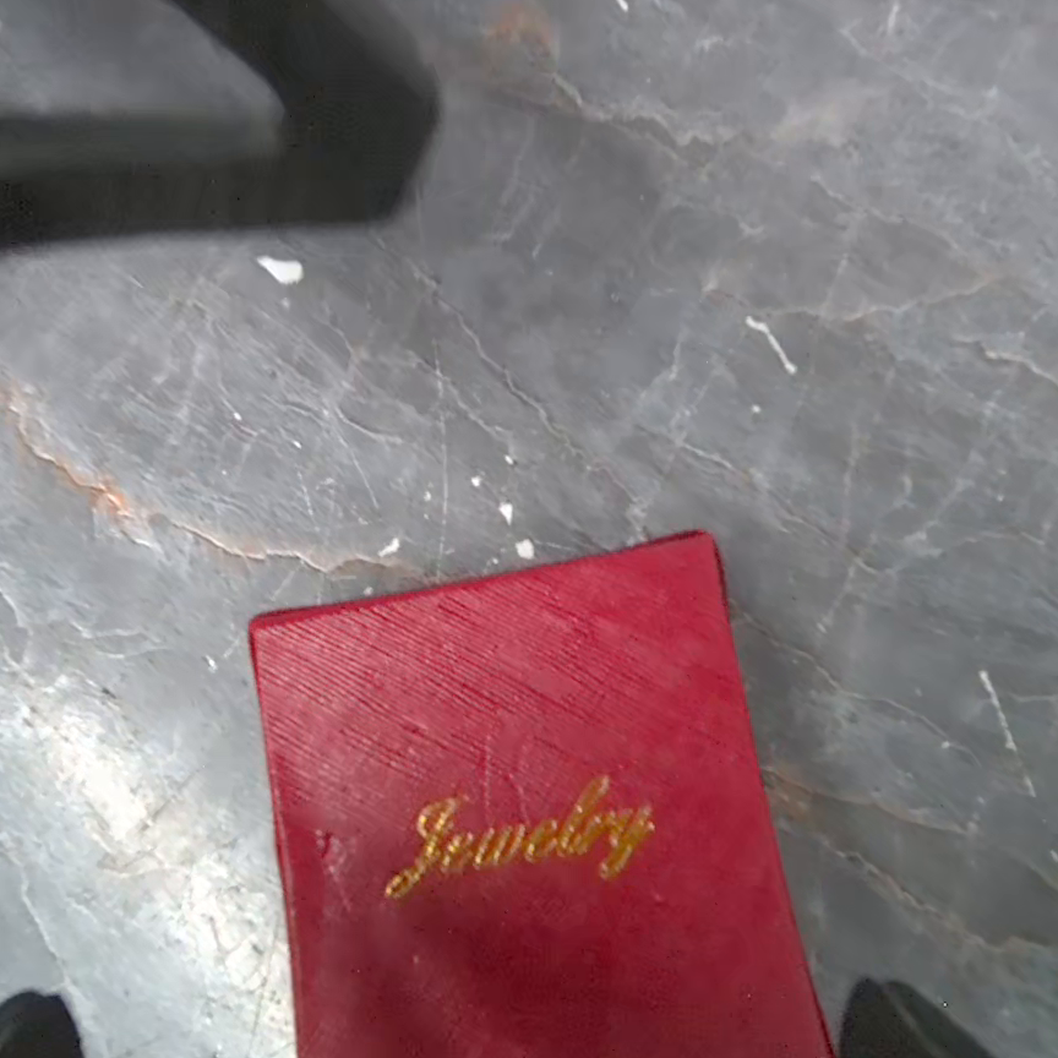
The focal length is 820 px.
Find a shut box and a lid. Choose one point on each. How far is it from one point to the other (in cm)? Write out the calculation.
Shut box: at (530, 845), depth ≈ 13.5 cm
Lid: at (490, 692), depth ≈ 14.1 cm
Gap across the image ≈ 2.4 cm
Depth gap = 14.1 - 13.5 = 0.6 cm
Total distance = √(gap across the image² + depth gap²) = √(2.4² + 0.6²) = 2.5 cm
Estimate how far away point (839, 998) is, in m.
0.159
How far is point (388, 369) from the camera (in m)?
0.193
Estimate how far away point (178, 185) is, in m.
0.082
